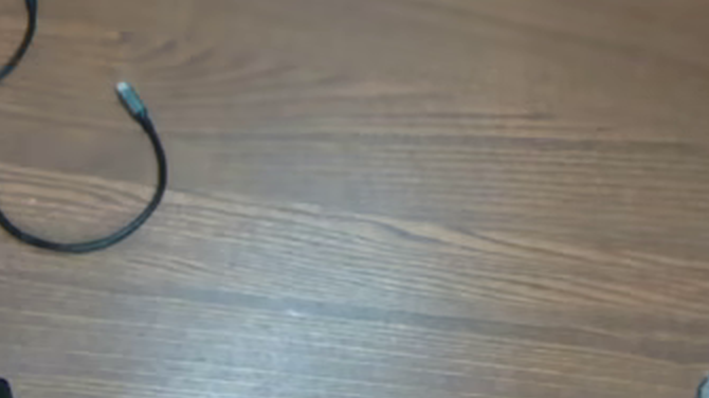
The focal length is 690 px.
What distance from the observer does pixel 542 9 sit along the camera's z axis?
662mm

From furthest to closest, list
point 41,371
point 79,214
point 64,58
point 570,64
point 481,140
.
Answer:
point 570,64
point 481,140
point 64,58
point 79,214
point 41,371

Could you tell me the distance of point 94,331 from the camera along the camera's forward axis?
45.3cm

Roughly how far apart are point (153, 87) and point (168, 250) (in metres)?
0.128

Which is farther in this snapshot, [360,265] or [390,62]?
[390,62]

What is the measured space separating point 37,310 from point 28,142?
0.386 feet

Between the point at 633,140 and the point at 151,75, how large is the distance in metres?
0.434

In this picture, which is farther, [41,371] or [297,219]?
[297,219]

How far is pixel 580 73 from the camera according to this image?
0.649 metres

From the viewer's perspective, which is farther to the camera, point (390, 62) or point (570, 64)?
point (570, 64)

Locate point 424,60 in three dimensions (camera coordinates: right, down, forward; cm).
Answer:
(6.2, -12.2, 60.1)

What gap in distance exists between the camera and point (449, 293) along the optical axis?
1.753 ft

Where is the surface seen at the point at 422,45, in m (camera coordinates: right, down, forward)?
(0.060, -0.136, 0.606)

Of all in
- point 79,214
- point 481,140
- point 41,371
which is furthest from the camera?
point 481,140

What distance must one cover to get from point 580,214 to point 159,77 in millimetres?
368

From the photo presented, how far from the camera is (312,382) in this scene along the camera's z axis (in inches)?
19.01

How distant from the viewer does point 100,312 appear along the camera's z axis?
1.503 ft

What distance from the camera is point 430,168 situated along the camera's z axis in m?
0.566

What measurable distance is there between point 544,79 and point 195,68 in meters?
0.316

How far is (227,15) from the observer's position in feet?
1.834

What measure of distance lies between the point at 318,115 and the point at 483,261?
0.177 metres

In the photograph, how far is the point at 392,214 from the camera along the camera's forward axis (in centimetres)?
54.2

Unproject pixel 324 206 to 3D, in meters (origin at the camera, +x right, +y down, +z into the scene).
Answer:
(-0.022, 0.005, 0.528)
